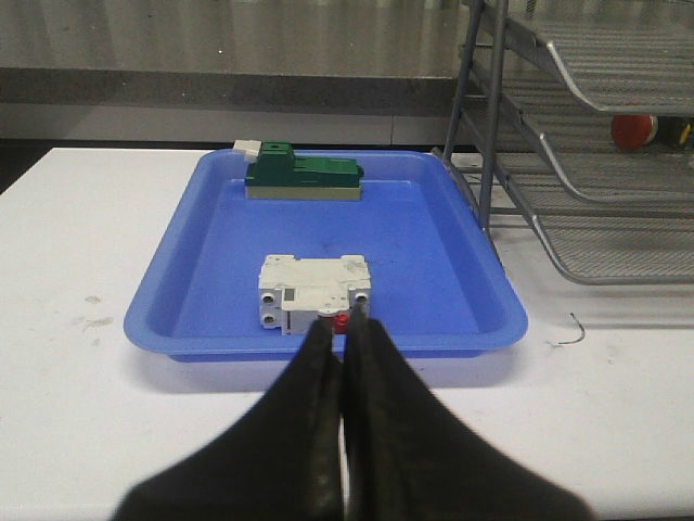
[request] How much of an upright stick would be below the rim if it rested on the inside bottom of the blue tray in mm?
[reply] 29
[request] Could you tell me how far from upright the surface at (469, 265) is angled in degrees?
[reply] 22
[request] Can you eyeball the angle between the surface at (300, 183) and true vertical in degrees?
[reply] 5
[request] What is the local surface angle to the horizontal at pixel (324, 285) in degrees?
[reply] 1
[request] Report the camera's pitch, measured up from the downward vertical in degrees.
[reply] 57
